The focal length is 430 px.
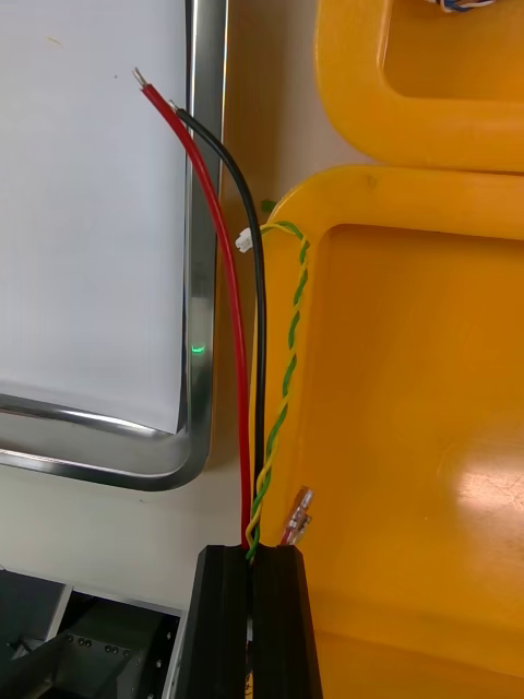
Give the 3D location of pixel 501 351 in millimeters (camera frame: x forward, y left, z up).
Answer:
(189, -110, -1)

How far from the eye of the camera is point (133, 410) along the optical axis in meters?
0.24

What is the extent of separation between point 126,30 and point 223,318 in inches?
4.79

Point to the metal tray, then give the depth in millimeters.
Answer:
[201,274], 181 millimeters

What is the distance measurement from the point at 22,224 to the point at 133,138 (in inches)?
2.80

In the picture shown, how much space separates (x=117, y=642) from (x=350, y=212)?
59.0cm

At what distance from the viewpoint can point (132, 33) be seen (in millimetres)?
163

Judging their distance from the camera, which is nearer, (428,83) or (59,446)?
(428,83)

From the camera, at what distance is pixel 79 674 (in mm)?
488

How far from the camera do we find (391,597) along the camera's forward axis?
0.857ft

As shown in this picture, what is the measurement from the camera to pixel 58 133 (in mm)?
184

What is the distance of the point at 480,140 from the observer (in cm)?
10.3

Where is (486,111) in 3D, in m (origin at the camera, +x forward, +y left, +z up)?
(0.100, -0.055, 0.056)

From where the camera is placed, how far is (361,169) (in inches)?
4.34

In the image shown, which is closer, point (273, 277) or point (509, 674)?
point (273, 277)

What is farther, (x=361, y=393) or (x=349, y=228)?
(x=361, y=393)

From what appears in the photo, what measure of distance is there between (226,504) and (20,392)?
0.451ft

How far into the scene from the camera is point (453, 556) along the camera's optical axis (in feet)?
0.79
